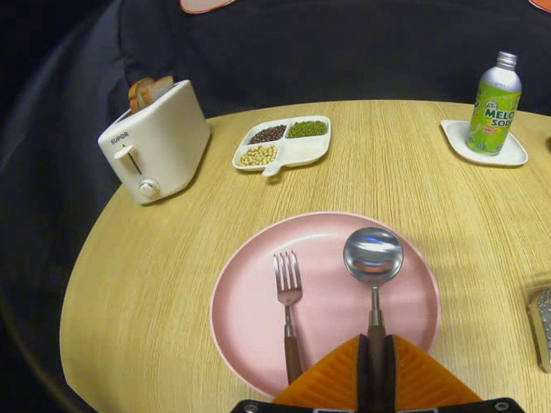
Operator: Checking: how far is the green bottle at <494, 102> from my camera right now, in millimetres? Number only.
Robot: 229
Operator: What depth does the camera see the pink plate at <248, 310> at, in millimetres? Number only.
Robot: 224
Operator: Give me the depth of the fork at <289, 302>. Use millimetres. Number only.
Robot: 217
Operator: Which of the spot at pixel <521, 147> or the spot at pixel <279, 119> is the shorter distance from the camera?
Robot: spot at pixel <521, 147>
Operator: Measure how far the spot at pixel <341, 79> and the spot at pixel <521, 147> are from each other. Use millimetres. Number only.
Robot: 441
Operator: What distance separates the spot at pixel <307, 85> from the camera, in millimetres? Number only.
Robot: 610
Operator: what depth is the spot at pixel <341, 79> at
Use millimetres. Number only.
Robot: 569
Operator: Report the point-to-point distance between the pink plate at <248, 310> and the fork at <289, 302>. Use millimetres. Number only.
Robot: 40
